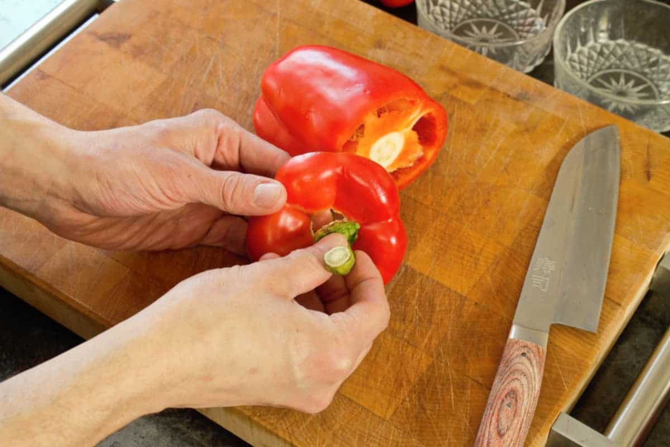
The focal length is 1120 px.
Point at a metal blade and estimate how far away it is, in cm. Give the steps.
Pixel: (574, 238)
Edges: (548, 331), (604, 128)
Apparent size = sqrt((604 - 548)^2 + (331 - 128)^2) = 211 px
True size: about 13.4 cm
Depth = focal length * true size / apparent size = 1120 * 13.4 / 211 = 71.1 cm
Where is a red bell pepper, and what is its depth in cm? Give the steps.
Pixel: (349, 111)
Edges: (261, 84), (444, 138)
Apparent size = sqrt((444 - 261)^2 + (138 - 84)^2) = 191 px
True size: about 12.5 cm
Depth = focal length * true size / apparent size = 1120 * 12.5 / 191 = 73.3 cm
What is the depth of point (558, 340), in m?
0.689
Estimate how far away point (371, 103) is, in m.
0.709
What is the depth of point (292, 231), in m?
0.679
